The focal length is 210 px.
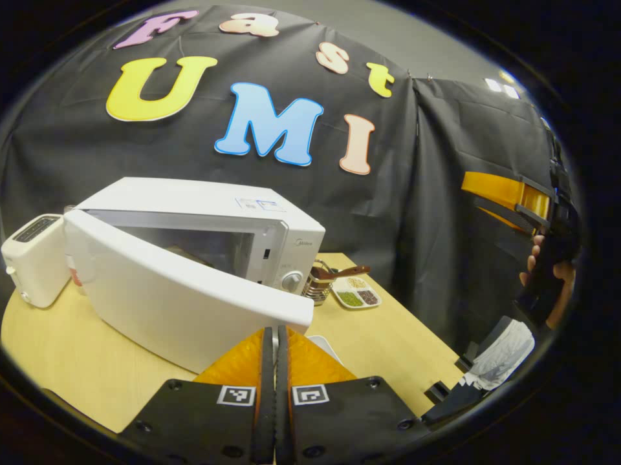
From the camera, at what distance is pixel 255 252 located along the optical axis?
1.200ft

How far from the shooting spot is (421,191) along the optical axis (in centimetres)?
87.8

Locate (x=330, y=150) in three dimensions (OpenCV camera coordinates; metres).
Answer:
(0.092, -0.367, 0.758)

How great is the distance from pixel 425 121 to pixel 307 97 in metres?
0.69

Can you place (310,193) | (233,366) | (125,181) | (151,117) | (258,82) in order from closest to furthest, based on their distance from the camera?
(233,366) < (125,181) < (151,117) < (258,82) < (310,193)

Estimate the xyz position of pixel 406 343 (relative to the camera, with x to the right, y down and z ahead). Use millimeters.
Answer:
(297, 352, 471)

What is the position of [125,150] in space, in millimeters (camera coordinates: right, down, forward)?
(-522, -290, 374)

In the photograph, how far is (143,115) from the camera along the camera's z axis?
0.36m

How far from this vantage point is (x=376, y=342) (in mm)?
456

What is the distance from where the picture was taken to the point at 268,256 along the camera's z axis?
1.229ft

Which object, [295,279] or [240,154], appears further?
[240,154]

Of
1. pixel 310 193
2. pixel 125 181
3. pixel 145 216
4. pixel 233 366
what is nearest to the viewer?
pixel 233 366

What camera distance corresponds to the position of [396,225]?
1.00 metres

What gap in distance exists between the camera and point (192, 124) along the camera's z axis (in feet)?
1.57

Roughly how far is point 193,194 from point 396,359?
2.138ft

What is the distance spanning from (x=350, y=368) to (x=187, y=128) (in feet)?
2.78

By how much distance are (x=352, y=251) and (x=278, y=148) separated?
2.056 feet

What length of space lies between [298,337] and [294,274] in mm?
275

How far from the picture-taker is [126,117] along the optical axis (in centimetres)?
32.6

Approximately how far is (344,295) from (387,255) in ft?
1.70

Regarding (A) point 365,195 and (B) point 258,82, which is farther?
(A) point 365,195

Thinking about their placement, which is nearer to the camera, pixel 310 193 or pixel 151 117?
pixel 151 117

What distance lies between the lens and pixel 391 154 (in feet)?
2.99
